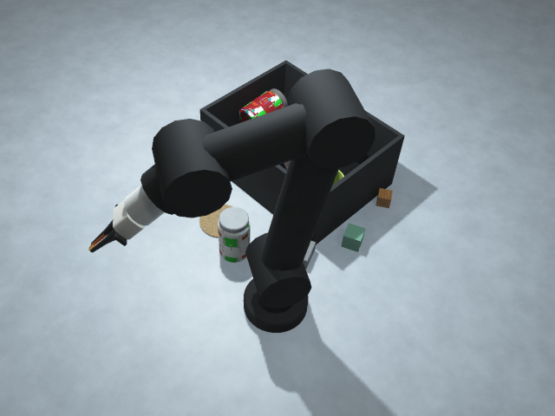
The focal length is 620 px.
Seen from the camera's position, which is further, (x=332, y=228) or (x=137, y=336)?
(x=332, y=228)

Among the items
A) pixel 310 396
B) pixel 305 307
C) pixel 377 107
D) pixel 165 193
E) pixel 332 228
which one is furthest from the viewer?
pixel 377 107

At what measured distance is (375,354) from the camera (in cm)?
128.0

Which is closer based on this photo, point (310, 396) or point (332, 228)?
point (310, 396)

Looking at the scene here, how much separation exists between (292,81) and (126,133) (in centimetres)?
47.5

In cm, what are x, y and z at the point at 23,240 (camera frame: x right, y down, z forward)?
(-59.1, 7.6, 143.4)

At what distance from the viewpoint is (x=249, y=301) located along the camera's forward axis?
51.63 inches

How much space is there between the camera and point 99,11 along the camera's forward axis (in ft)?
6.761

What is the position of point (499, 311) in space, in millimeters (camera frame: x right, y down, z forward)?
(490, 229, 1360)

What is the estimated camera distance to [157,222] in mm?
1486

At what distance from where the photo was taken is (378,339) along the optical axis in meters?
1.304

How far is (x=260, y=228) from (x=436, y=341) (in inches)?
18.89

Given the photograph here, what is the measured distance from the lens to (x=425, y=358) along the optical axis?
1279mm

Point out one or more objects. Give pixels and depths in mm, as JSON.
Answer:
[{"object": "cube", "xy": [384, 198], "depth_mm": 1522}]

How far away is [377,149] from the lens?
1.553 meters

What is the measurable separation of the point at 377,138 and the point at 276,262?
0.522 m

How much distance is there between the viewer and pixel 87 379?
1.220 meters

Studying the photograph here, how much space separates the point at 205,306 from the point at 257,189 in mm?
327
